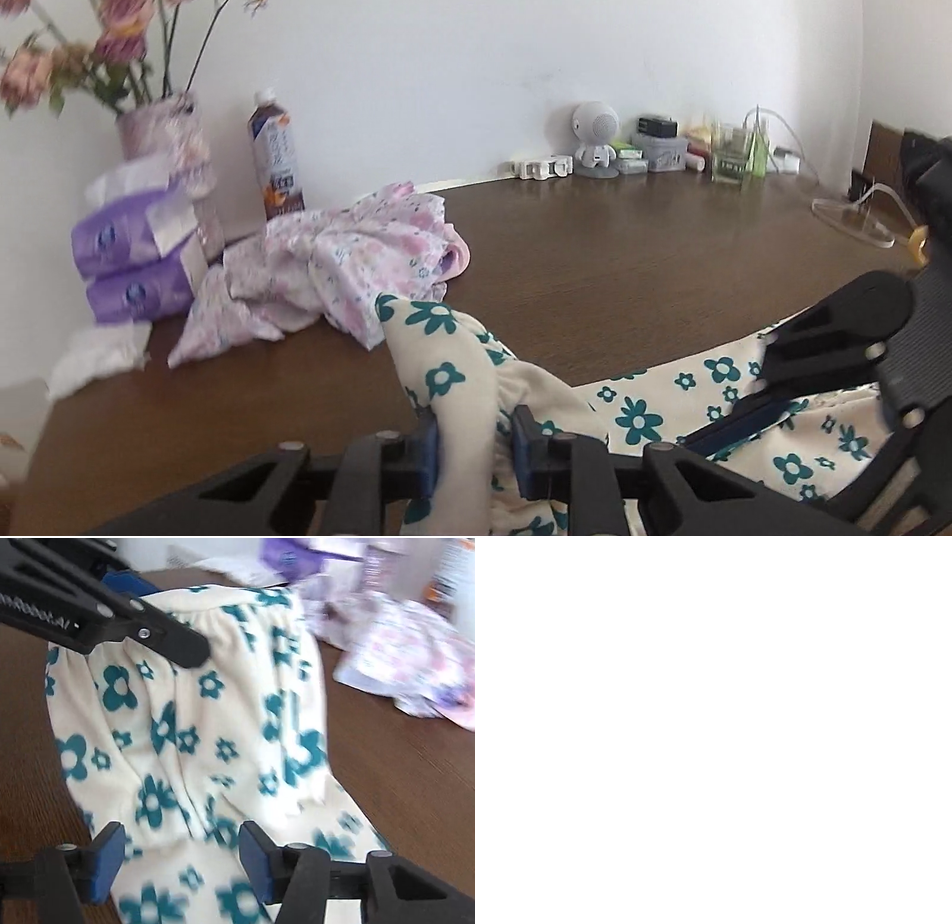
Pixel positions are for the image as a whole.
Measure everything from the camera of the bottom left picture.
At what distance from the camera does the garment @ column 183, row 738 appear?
7.5 in

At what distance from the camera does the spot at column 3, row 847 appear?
7.1 in

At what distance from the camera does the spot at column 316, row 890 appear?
3.0 in

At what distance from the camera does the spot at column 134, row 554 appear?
63.7 in

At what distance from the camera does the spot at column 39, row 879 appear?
2.8 in

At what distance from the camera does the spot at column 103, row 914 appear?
6.4 in

